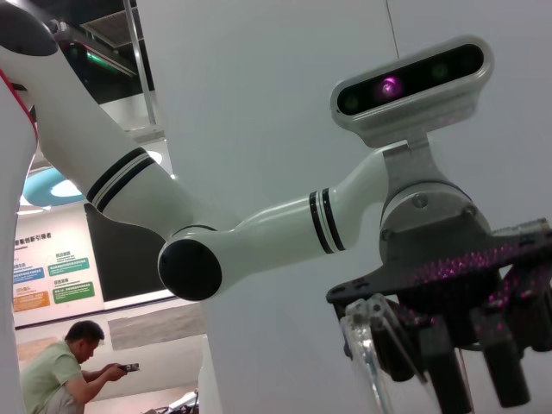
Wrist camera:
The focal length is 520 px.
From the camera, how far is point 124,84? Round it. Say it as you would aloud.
Four hundred sixty-one centimetres
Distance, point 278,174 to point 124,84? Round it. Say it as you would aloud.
Four hundred sixteen centimetres
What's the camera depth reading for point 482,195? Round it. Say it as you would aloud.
Seventy-seven centimetres
